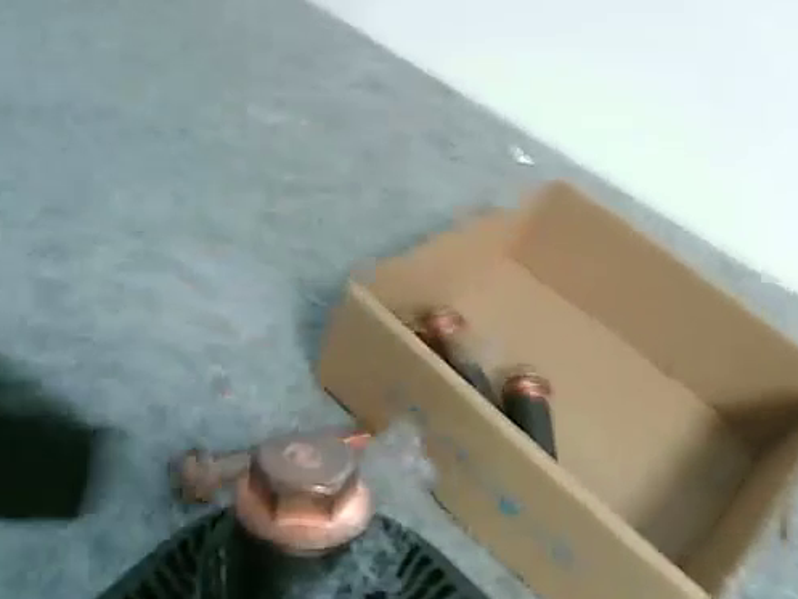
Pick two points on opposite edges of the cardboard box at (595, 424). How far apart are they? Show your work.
True span ≈ 15.8 cm
Endpoints: (376, 268), (755, 539)
Span in the image = √((755 − 376)² + (539 − 268)²) = 466 px
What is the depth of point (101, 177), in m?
0.344
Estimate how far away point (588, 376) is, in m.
0.335
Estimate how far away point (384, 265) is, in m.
0.272
